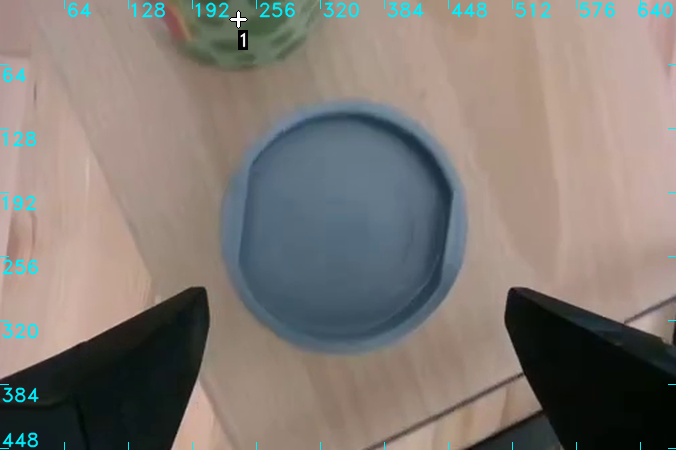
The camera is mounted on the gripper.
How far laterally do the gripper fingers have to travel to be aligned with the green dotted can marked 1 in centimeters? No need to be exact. Left by 3cm
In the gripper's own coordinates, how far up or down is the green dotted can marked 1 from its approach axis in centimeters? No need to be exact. Up by 7cm
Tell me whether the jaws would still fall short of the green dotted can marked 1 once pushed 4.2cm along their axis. No
